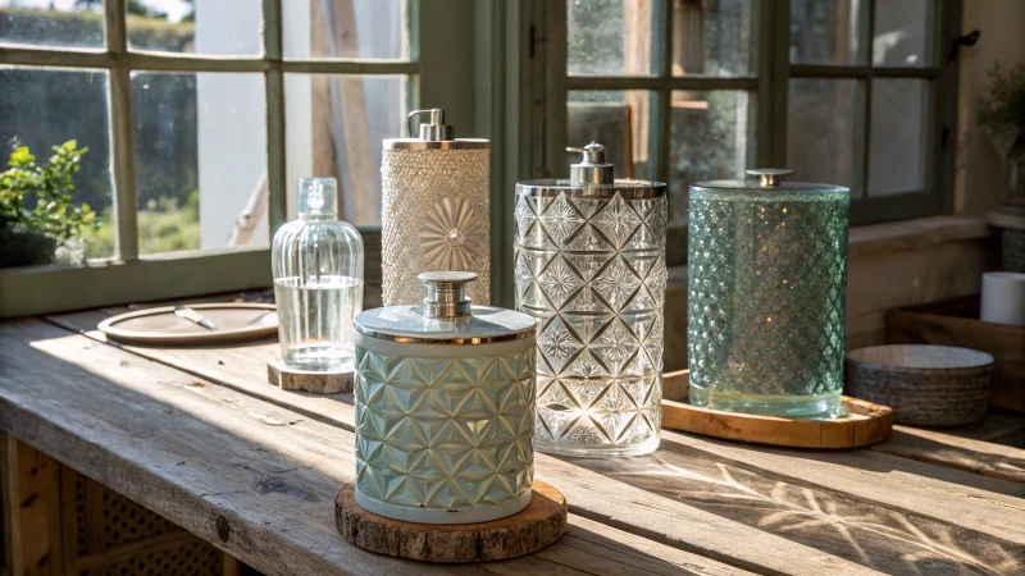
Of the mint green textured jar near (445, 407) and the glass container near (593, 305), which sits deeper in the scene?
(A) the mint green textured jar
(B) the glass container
B
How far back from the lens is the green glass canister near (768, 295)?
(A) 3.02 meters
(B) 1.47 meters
B
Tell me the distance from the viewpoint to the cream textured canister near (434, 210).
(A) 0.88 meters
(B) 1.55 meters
B
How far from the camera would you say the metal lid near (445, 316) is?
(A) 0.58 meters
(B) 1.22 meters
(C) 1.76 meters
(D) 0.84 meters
B
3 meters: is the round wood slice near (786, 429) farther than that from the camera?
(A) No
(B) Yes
A
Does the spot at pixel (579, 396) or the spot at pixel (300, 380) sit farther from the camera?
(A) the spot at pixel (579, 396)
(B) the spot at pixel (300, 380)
B
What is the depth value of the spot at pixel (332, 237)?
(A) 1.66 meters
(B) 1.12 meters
A
